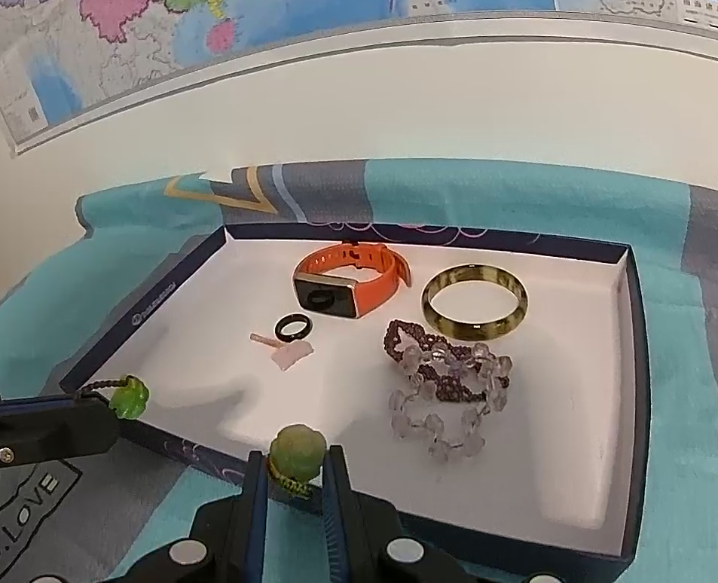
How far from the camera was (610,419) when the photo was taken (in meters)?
0.185

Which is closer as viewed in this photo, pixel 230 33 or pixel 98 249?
pixel 230 33

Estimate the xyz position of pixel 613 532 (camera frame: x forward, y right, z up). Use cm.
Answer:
(13.7, 9.9, -8.4)

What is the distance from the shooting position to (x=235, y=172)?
0.431 meters

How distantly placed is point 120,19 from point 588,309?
495 mm

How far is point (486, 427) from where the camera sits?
0.196 meters

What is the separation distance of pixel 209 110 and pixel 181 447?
0.348 meters

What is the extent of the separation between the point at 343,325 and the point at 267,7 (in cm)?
27.2

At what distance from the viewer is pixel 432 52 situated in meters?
0.307

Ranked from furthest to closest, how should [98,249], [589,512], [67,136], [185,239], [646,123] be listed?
[67,136] → [98,249] → [185,239] → [646,123] → [589,512]

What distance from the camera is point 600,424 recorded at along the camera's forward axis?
0.184m

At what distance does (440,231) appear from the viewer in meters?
0.289

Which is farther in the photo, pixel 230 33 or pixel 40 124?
pixel 40 124

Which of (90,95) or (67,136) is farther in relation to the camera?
(67,136)

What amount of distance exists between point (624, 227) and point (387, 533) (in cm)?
29.5

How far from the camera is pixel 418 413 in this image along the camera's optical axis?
0.207m

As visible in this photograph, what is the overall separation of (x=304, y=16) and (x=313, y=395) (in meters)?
0.292

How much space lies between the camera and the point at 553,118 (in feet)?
0.976

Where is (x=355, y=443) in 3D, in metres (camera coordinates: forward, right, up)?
(0.202, -0.001, -0.069)

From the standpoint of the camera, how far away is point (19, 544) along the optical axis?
0.170 metres

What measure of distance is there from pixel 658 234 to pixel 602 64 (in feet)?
0.402

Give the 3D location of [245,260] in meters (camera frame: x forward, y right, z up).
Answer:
(0.351, -0.087, 0.025)

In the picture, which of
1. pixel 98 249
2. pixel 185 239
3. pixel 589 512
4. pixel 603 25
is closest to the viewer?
pixel 589 512
